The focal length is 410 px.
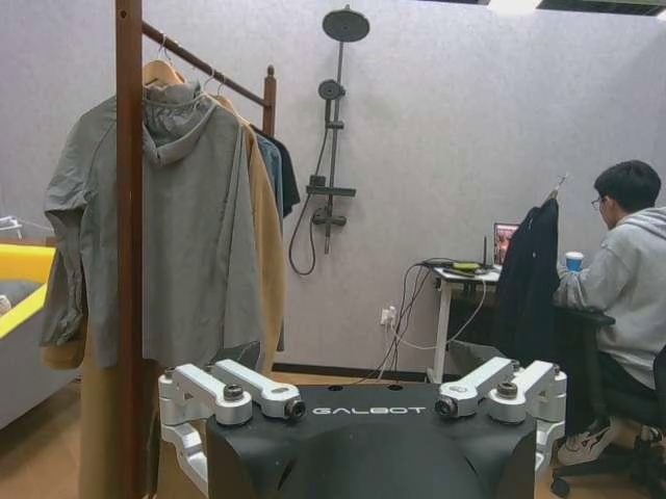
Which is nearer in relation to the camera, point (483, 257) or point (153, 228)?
point (153, 228)

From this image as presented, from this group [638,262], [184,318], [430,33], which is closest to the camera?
[184,318]

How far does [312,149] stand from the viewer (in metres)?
2.370

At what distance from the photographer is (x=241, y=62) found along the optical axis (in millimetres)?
2315

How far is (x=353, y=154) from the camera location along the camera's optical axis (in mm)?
2372

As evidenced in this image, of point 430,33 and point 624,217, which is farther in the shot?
point 430,33

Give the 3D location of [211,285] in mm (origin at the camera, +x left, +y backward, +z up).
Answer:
(297, -992, -73)

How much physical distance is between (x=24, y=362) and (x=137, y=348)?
923 mm

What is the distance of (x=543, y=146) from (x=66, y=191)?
235.7cm

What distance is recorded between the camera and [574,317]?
4.891 ft

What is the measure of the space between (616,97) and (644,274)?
1449 millimetres

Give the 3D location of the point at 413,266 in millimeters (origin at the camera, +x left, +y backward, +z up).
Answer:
(-465, -2426, -69)

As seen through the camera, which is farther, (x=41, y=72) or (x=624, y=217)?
(x=41, y=72)

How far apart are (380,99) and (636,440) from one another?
2009mm

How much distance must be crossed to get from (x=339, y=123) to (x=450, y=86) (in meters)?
0.666

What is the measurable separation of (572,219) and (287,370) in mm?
1930

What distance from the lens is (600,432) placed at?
169.0cm

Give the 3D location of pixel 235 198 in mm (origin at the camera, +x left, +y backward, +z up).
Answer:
(226, -938, 130)

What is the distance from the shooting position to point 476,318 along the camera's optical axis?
6.908 feet

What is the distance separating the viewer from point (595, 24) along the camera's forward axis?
89.45 inches

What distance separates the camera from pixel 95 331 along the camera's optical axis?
3.249 ft

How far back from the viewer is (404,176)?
2384 millimetres

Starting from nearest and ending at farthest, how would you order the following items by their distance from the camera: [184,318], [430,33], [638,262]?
1. [184,318]
2. [638,262]
3. [430,33]
